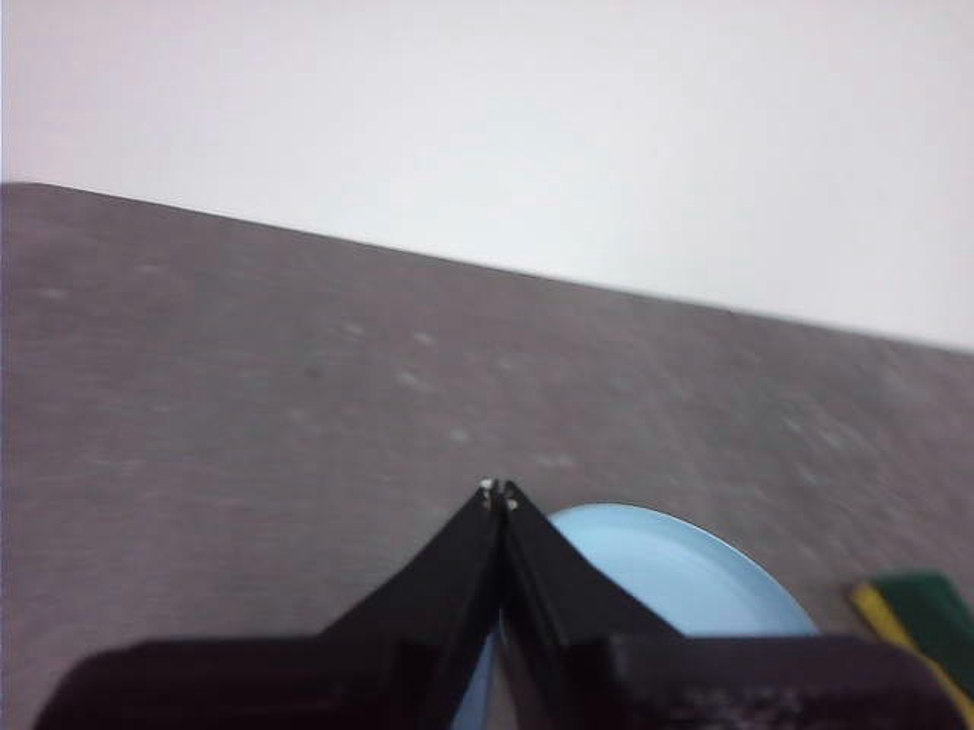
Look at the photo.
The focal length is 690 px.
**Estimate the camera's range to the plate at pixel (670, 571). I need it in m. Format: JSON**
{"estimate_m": 0.47}

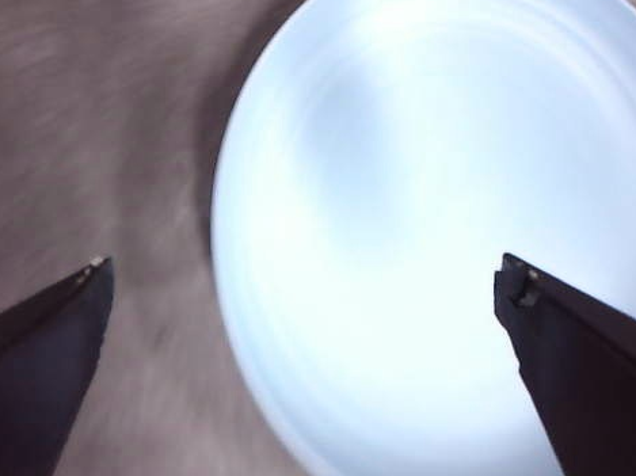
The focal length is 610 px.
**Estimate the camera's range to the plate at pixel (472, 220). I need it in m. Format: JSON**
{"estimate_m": 0.24}

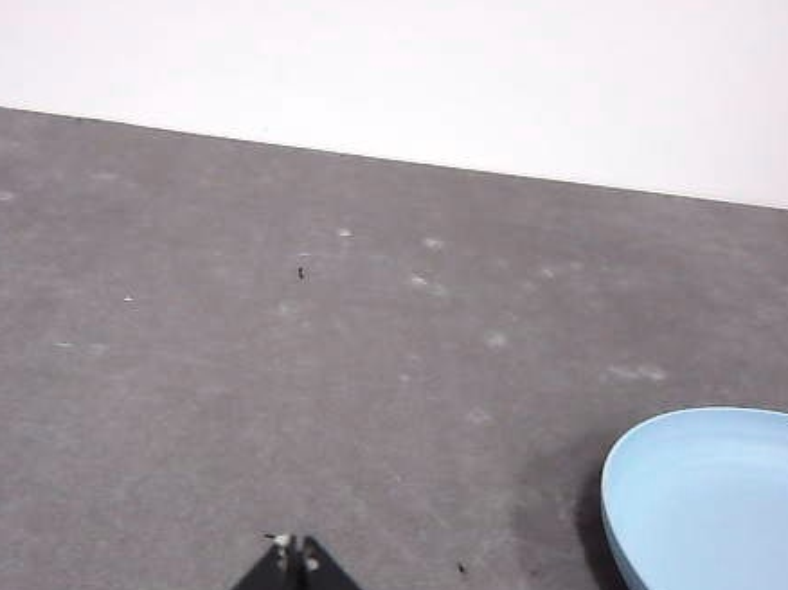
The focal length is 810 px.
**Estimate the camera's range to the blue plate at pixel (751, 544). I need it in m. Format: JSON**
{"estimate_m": 0.34}

